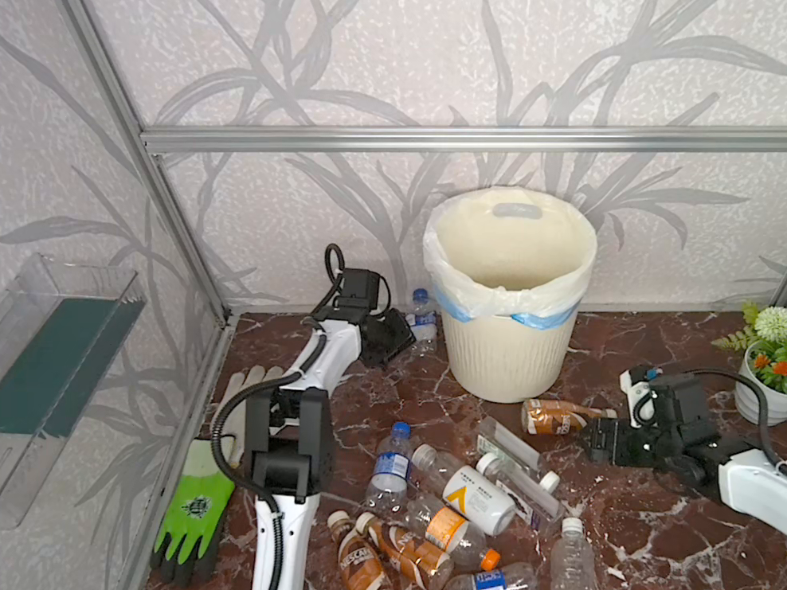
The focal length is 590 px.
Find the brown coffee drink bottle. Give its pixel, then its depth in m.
(539, 416), 1.002 m
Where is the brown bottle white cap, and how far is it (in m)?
(362, 565), 0.839 m
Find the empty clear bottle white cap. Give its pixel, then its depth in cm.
(573, 548), 85.1 cm
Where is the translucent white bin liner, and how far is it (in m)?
(495, 250), 1.052 m
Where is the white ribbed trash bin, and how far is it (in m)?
(509, 285), 0.857 m
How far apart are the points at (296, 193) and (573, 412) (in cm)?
63.7
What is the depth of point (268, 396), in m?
0.680
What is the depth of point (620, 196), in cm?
108.9
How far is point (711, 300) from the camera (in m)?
1.286
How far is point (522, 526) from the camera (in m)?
0.932
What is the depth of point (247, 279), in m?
1.222
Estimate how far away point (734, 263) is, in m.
1.212
